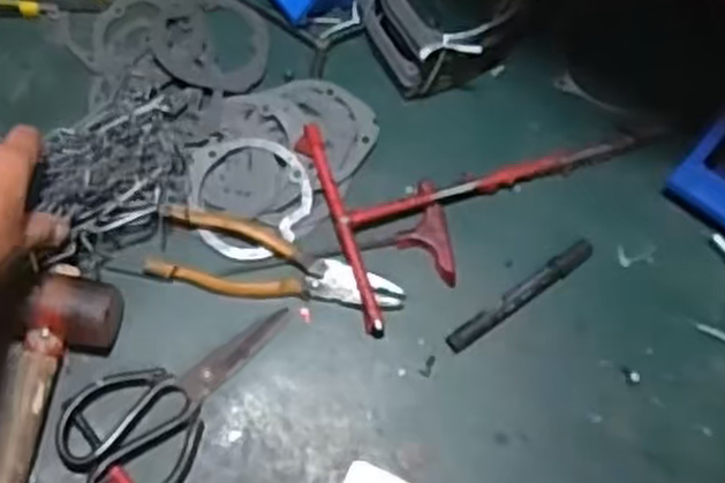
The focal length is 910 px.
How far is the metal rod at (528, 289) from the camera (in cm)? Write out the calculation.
Edge pixels: (448, 346), (591, 244)
Real span parallel to the image plane ≈ 13.5 cm
Span in pixels = sqrt((591 - 448)^2 + (346 - 244)^2) = 176 px
Depth = focal length * real span / span in pixels = 910 * 13.5 / 176 = 69.8 cm
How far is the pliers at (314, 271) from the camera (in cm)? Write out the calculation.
Edge pixels: (171, 222), (395, 284)
Real span parallel to the image plane ≈ 18.1 cm
Span in pixels = sqrt((395 - 171)^2 + (284 - 222)^2) = 232 px
Depth = focal length * real span / span in pixels = 910 * 18.1 / 232 = 71.0 cm
